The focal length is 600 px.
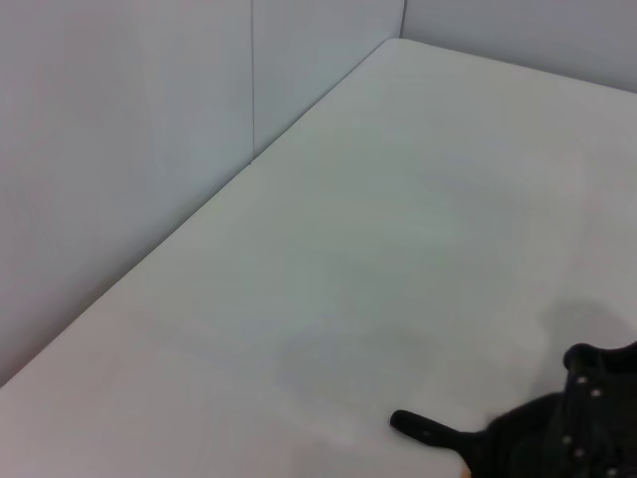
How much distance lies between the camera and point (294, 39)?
1.979 ft

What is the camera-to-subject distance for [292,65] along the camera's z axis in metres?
0.620

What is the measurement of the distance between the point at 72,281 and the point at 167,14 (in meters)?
0.202

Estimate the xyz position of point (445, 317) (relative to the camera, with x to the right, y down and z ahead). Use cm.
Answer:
(10.2, 5.8, 46.6)

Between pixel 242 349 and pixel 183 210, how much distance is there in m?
0.163

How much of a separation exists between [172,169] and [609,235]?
15.36 inches

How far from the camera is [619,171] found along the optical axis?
0.632 metres

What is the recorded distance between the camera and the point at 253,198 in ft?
1.854

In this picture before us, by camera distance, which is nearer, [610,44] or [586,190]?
[586,190]

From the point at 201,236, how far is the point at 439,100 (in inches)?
14.45

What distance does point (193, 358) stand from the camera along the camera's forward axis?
1.390ft

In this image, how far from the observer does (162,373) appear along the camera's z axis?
413 millimetres

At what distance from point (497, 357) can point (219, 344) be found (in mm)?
200

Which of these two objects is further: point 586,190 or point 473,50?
point 473,50

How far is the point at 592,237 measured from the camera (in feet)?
1.798

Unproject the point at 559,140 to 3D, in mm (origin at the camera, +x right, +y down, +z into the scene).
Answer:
(273, -112, 674)

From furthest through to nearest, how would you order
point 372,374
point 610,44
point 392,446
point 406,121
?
1. point 610,44
2. point 406,121
3. point 372,374
4. point 392,446

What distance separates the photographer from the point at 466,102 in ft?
2.404

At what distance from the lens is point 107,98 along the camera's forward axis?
40.4cm

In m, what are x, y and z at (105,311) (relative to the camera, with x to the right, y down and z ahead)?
(-0.153, 0.051, 0.452)

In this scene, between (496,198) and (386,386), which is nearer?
(386,386)

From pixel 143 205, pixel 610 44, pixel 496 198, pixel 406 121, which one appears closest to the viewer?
pixel 143 205

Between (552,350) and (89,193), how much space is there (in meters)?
0.350
